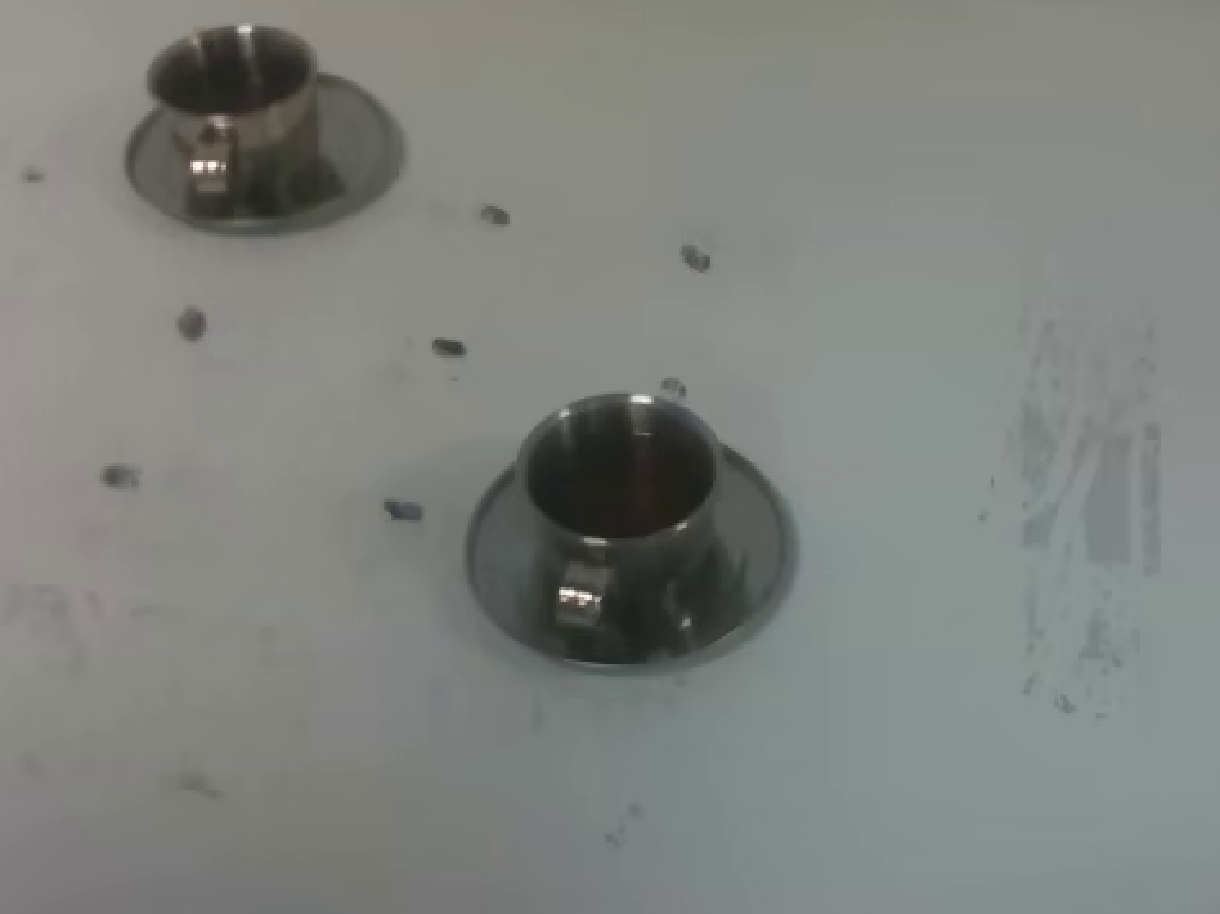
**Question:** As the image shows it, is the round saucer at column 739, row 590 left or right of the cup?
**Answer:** right

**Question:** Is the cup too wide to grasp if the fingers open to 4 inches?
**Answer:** no

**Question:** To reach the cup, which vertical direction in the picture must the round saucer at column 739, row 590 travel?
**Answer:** up

